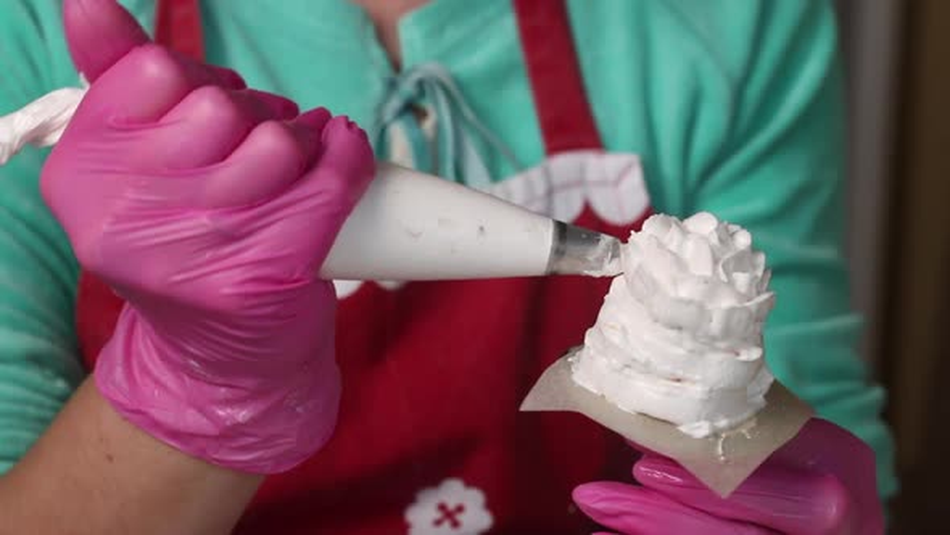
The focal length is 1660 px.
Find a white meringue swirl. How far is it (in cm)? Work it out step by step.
Location: (683, 327)
Edge pixels: (664, 419), (706, 213)
Size in pixels = sqrt((706 - 664)^2 + (419 - 213)^2) = 210 px
Real size: about 7.0 cm
Depth = focal length * real size / size in pixels = 1660 * 7.0 / 210 = 55.3 cm
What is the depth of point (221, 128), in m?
0.53
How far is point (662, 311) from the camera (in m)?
0.55
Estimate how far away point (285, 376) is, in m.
0.58
